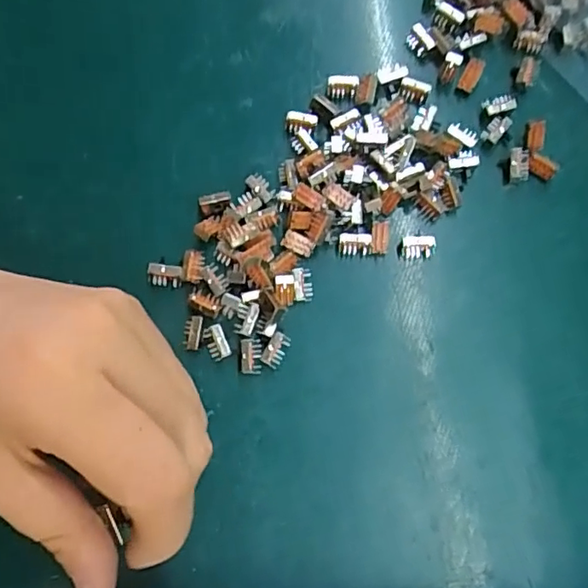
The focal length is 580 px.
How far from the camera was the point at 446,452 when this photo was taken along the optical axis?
0.736ft

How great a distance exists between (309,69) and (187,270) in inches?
4.12

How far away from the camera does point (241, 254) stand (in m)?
0.229

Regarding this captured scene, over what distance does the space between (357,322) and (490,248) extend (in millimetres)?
64

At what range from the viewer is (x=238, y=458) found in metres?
0.222

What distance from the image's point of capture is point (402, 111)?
247 mm

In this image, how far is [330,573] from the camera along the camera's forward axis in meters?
0.214

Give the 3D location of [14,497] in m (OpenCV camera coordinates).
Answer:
(-0.076, 0.055, 0.158)

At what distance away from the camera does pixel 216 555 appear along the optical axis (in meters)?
0.214

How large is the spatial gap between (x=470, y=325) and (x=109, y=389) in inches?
5.95

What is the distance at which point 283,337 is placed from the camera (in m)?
0.228

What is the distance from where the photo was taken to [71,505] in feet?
0.532

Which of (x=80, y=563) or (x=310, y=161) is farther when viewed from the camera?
(x=310, y=161)

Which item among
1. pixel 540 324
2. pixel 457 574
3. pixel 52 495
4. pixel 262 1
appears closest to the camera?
pixel 52 495

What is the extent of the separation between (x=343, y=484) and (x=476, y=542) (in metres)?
0.054

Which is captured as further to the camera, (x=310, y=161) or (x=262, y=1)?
(x=262, y=1)

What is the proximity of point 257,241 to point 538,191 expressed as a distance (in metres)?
0.122

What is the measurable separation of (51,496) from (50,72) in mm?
271

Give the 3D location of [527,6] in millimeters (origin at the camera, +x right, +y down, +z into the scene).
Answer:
(101, -125, 252)

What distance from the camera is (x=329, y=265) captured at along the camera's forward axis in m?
0.241

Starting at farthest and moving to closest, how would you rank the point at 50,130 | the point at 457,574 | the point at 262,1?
1. the point at 50,130
2. the point at 262,1
3. the point at 457,574

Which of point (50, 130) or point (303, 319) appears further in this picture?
point (50, 130)

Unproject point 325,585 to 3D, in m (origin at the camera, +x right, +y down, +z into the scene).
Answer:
(0.012, 0.108, 0.214)
